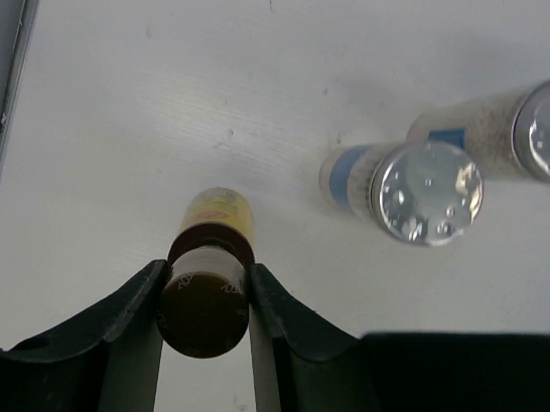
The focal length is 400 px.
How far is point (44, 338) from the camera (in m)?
0.075
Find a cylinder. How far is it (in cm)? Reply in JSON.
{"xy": [201, 315], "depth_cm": 11.5}
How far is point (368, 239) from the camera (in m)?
0.359
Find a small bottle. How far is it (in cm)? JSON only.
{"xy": [419, 191], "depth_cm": 20.6}
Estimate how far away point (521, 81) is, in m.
0.333
